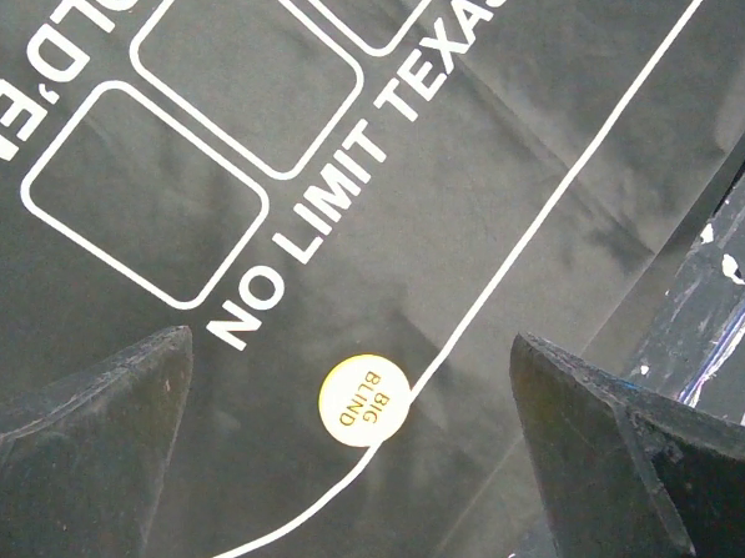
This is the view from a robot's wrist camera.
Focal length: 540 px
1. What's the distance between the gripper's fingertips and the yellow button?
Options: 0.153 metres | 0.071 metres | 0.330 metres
0.153 metres
